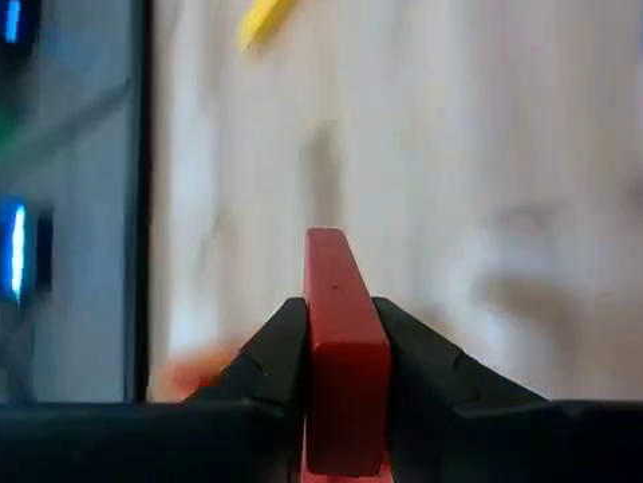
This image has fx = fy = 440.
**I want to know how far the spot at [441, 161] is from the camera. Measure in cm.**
27.0

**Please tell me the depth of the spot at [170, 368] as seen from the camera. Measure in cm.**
30.1

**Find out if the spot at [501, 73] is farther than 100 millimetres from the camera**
yes

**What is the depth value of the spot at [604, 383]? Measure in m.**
0.212

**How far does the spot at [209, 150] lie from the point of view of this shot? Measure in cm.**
39.7

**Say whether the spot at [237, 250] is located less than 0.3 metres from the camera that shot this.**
no

